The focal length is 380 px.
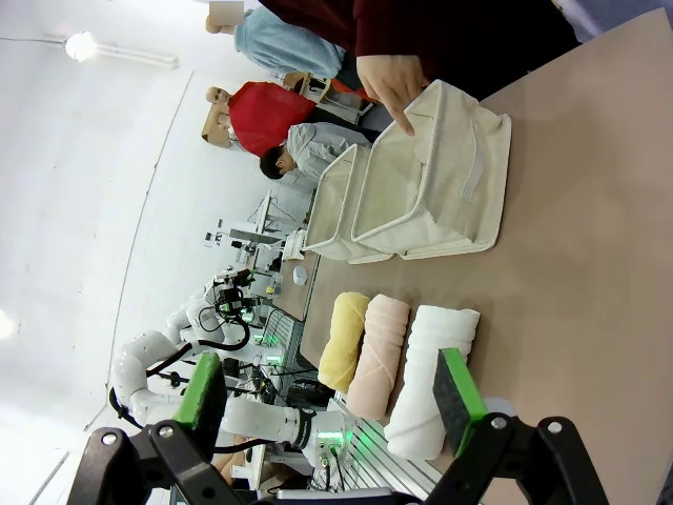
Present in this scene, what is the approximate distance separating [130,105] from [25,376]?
4.18 meters

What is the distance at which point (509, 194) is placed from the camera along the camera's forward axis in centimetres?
49.4

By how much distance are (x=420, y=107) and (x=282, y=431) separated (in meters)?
0.93

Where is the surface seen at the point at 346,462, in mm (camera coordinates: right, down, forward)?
(26, 601, 1028)

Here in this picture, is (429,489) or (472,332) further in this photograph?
(429,489)

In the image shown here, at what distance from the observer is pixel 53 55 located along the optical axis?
13.176 ft

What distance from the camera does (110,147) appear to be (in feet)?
14.80

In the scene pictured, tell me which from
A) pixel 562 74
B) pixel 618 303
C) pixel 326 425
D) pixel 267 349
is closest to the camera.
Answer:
pixel 618 303

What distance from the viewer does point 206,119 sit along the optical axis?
4720mm

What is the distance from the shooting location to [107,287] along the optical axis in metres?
4.50

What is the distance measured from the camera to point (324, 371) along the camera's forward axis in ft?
2.64

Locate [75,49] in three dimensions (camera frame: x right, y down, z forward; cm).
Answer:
(-363.5, -290.6, 380.5)

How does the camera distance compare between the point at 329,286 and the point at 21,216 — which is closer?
the point at 329,286

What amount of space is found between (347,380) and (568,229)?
568 millimetres

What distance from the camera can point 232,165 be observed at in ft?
16.75

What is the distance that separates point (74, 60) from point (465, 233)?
20.482ft

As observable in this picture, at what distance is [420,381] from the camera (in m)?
0.48

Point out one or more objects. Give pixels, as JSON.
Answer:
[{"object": "white towel", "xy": [431, 379]}]
